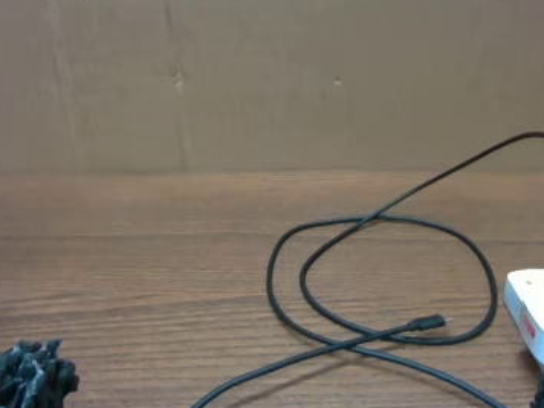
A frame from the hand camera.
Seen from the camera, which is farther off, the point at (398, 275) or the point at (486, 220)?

The point at (486, 220)

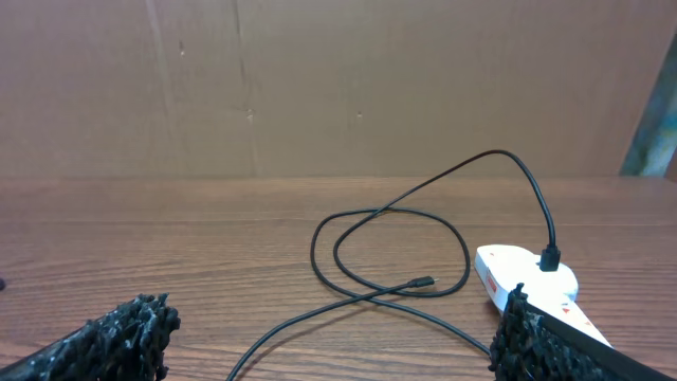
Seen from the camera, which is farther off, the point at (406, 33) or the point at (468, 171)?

The point at (468, 171)

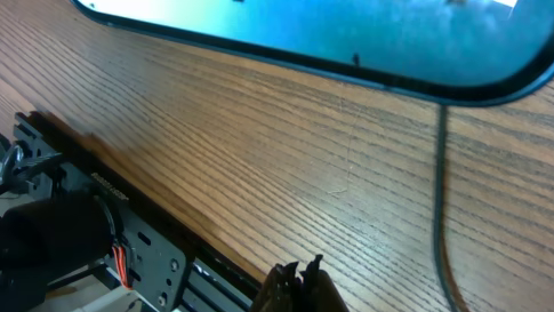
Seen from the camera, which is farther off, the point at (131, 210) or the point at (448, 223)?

The point at (131, 210)

